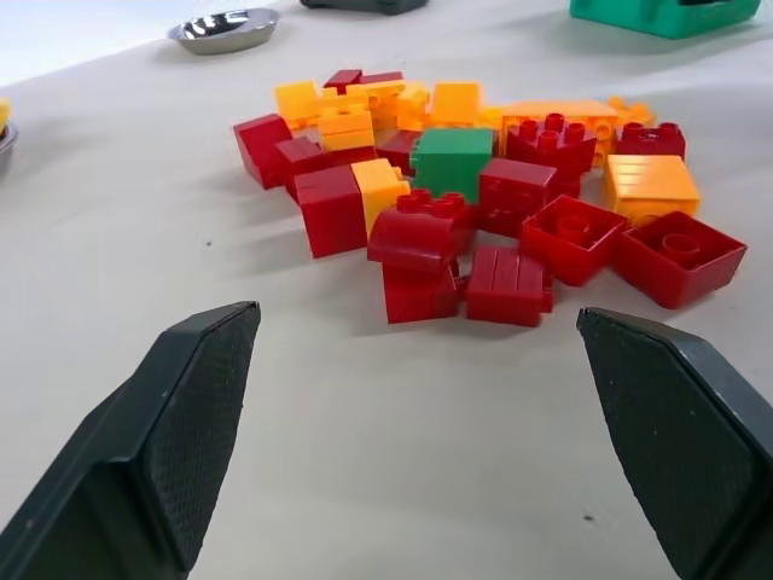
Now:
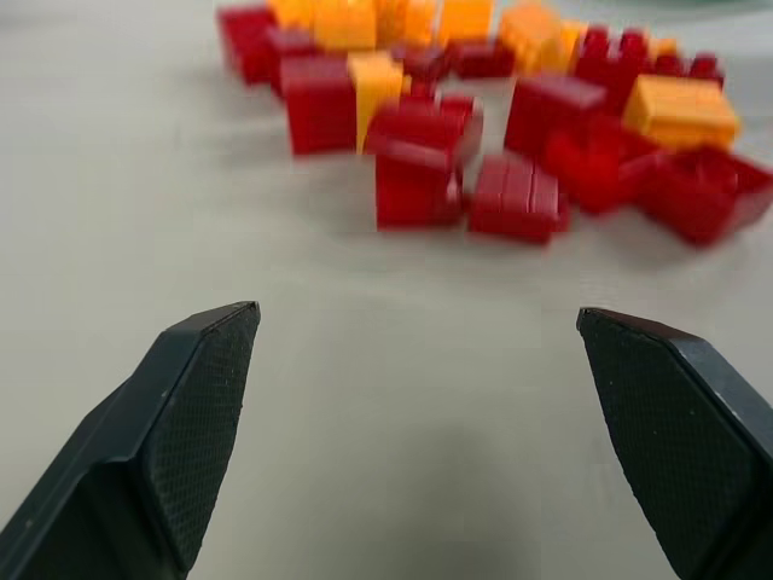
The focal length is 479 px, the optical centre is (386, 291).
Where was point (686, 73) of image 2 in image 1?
[651, 143]
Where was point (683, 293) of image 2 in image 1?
hidden
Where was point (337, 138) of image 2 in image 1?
[349, 240]
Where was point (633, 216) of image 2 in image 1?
[615, 287]
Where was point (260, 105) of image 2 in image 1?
[277, 209]
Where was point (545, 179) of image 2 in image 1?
[530, 266]
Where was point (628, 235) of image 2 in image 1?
[611, 305]
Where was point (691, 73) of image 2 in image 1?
[655, 143]
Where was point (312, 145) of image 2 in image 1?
[327, 249]
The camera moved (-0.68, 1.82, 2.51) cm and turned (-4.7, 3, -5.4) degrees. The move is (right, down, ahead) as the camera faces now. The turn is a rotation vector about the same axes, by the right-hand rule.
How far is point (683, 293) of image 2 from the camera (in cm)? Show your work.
Match in image 1: hidden, so can't triangulate
Depth ≈ 15.2 cm
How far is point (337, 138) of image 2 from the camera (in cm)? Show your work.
Match in image 1: (349, 240)
Lens distortion: small
With the camera's turn undone = (349, 240) rotated by (4.7, -3, 5.4) degrees = (330, 195)
Parallax in y = 195 - 138 = 57 px
Pixels from centre = 195 - 291 = -96 px
Depth = (focal length × move down - pixels from centre × move ahead) / parallax = (479 × 1.82 - (-96) × 2.51) / 57 = (871.78 - (-240.96)) / 57 = 1112.74 / 57 = 19.5 cm
